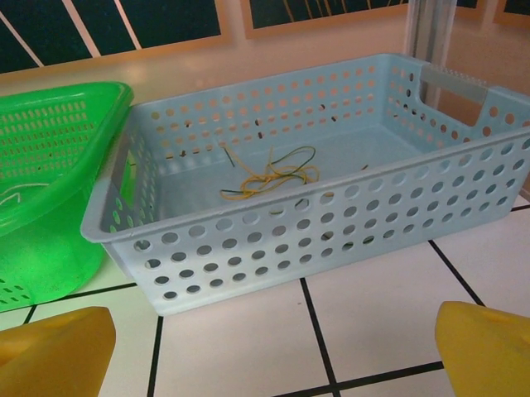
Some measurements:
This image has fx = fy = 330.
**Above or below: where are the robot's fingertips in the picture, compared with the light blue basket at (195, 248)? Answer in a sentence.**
In the picture, the robot's fingertips are below the light blue basket at (195, 248).

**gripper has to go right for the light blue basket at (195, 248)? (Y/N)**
N

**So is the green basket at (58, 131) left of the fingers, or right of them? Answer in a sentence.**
To grasp the green basket at (58, 131), the jaws have to slide left.

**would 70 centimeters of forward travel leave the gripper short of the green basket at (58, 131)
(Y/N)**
N

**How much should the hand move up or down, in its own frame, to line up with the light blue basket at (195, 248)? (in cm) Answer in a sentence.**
In the gripper's frame, the vertical correction needed to align with the light blue basket at (195, 248) is 3.2 centimeters down.

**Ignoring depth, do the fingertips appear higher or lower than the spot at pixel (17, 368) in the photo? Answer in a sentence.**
In the photo, the fingertips appear higher than the spot at pixel (17, 368).

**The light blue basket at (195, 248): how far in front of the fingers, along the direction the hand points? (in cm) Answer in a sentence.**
The fingertips would draw level with the light blue basket at (195, 248) after a forward move of 8.3 centimeters.

